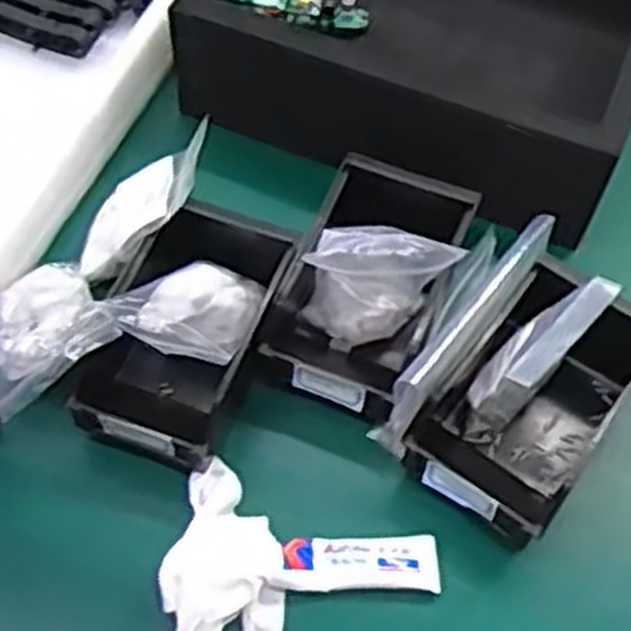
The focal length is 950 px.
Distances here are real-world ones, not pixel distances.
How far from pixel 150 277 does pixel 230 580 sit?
220 millimetres

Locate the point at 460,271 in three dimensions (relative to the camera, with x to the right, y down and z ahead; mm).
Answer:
(108, -33, 710)

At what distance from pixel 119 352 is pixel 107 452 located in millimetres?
87

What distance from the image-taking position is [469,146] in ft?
2.59

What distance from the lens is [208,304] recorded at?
2.184 feet

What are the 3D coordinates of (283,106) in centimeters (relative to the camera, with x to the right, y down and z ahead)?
(-2.8, -18.1, 81.9)

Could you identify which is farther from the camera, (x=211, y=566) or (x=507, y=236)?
(x=507, y=236)

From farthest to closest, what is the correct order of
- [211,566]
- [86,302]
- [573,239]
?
[573,239]
[86,302]
[211,566]

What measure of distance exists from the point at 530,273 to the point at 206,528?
0.28 metres

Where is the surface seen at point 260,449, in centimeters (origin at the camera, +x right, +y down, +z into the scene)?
(-4.0, 9.8, 69.2)

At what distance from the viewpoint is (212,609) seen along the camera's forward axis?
22.69 inches

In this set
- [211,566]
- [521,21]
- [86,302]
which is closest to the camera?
[211,566]

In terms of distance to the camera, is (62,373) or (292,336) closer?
(62,373)

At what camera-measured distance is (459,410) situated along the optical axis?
68.5 centimetres

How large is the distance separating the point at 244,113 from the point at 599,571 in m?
0.46

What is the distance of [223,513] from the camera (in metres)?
0.63

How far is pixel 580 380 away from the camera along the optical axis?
69.8cm

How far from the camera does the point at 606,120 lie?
71.0cm

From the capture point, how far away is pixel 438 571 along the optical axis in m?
0.62

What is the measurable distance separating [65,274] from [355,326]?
231 mm

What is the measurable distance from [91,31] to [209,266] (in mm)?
307

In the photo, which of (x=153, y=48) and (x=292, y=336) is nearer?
(x=292, y=336)

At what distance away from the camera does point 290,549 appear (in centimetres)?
61.4
